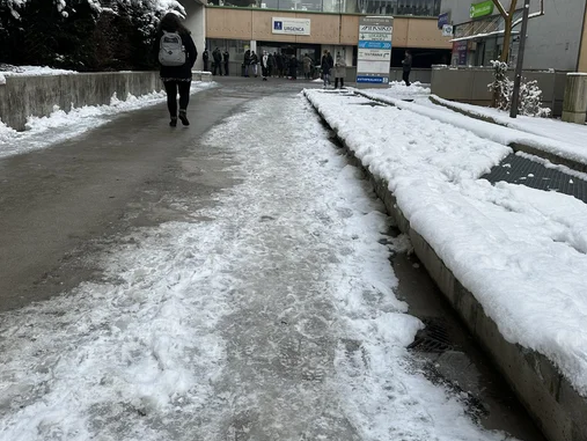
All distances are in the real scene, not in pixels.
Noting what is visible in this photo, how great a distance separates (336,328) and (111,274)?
4.78 feet

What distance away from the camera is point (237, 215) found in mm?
4548

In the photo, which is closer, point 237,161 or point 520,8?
point 237,161

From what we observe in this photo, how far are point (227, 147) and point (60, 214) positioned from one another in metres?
3.61

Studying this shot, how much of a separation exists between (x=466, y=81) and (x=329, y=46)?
26.8 meters

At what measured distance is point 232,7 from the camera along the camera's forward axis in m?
40.4

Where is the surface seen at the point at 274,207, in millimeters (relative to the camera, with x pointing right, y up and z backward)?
(-163, 117, -4831)

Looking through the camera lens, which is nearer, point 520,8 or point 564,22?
point 564,22

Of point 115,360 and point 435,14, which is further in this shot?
point 435,14

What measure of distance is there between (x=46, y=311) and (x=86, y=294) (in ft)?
0.78

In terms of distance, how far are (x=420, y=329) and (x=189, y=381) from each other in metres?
1.21

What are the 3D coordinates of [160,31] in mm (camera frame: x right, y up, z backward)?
(-2194, 3124, -8885)

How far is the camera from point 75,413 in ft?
6.91

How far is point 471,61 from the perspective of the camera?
24428mm

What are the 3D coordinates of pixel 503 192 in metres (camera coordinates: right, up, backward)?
(1.72, 0.23, -4.31)

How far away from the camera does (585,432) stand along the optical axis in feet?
5.45

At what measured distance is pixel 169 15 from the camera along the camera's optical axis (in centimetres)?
887

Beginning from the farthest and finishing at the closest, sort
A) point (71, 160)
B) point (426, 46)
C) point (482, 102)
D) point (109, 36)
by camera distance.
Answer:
point (426, 46) > point (482, 102) > point (109, 36) > point (71, 160)

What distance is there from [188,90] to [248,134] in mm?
1357

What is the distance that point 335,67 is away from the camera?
84.9 feet

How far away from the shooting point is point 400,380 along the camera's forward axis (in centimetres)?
235

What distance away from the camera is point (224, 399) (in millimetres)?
2201

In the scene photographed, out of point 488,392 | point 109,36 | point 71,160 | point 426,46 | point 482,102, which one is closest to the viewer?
point 488,392
